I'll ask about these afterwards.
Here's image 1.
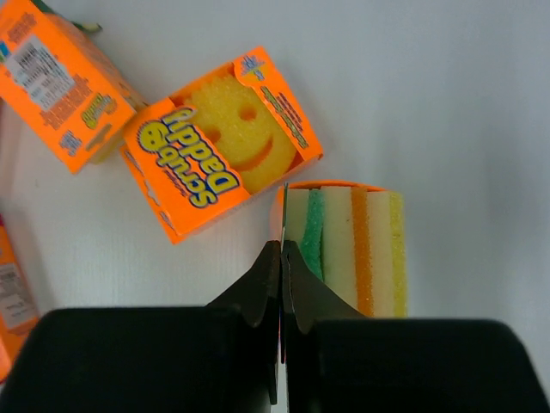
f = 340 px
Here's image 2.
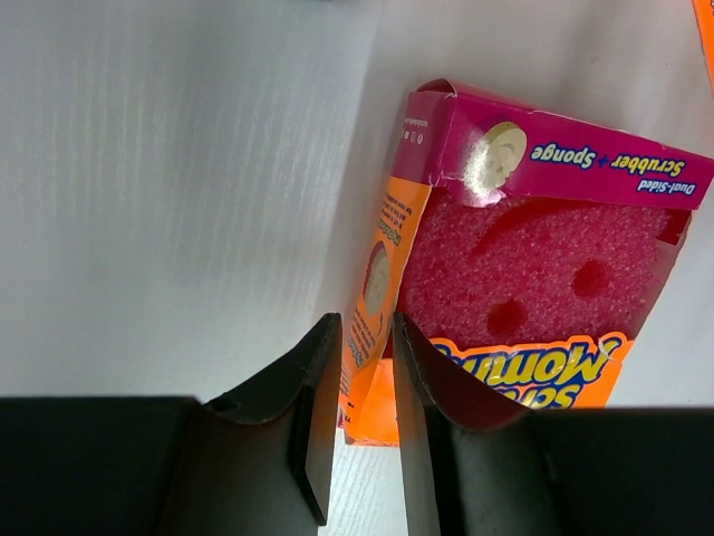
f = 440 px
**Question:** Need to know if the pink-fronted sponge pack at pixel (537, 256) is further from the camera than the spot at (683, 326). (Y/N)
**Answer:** N

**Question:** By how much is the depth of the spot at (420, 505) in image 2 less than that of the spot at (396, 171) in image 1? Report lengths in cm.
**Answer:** 24.1

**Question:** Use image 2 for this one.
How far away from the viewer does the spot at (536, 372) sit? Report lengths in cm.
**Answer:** 16.2

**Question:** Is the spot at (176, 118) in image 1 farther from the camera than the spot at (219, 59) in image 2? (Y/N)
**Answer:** Y

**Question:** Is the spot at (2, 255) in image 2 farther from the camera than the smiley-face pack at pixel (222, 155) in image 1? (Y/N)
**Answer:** N

